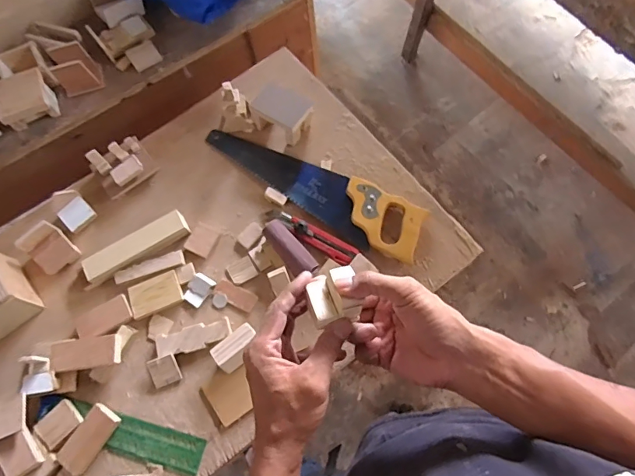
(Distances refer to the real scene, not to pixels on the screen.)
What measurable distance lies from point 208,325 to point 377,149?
1.316 feet

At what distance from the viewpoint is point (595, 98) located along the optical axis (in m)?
1.61

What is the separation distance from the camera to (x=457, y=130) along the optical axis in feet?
5.32

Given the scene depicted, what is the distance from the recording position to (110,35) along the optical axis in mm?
821

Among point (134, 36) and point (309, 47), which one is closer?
point (134, 36)

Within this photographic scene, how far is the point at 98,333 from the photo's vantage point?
2.130ft

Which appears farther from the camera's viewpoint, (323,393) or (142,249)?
(142,249)

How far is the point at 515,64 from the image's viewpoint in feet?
5.63

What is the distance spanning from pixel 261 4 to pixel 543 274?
1.16 metres

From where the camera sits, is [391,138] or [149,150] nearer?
[149,150]

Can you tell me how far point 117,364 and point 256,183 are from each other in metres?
0.35

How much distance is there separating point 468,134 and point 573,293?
2.145ft

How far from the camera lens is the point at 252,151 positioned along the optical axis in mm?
769

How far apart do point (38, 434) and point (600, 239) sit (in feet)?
5.37

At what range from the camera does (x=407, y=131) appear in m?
1.64

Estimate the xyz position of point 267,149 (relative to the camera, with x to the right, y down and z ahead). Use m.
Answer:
(-0.087, -0.154, 0.767)

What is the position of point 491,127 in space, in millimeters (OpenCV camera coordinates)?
(635, -405, 1608)

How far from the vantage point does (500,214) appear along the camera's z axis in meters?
1.52

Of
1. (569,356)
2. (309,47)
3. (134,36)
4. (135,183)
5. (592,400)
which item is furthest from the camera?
(569,356)

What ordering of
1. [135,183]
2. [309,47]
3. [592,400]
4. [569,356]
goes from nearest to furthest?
[592,400] < [135,183] < [309,47] < [569,356]

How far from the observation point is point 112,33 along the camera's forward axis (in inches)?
32.37

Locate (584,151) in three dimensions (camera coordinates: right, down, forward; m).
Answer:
(0.815, -0.265, 1.347)

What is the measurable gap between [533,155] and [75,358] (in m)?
1.54
